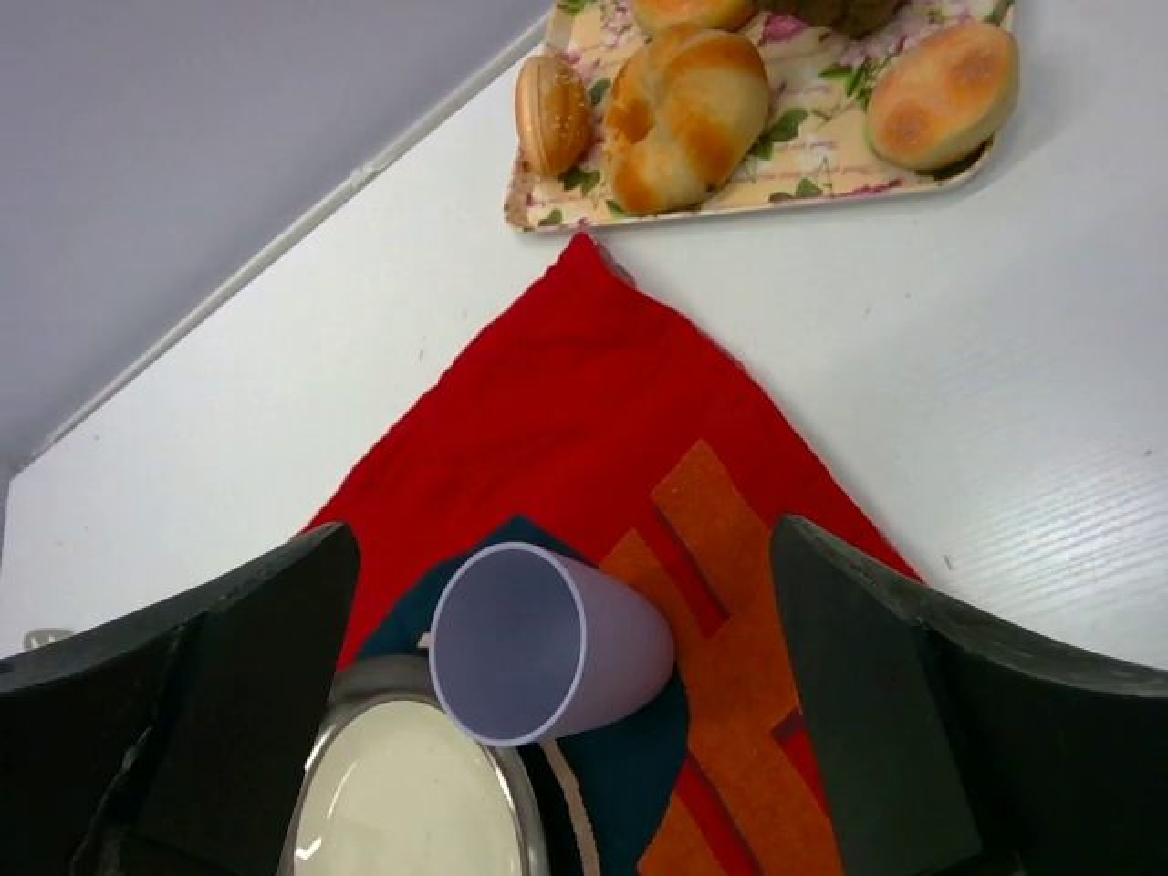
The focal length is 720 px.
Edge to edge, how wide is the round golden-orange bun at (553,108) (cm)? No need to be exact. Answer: 5 centimeters
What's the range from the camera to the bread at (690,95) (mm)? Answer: 382 millimeters
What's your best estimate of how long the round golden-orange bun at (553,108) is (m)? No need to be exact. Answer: 0.07 meters
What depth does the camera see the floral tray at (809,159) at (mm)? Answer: 386 millimeters
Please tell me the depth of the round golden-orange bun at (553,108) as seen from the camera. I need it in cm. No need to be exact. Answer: 44 centimeters
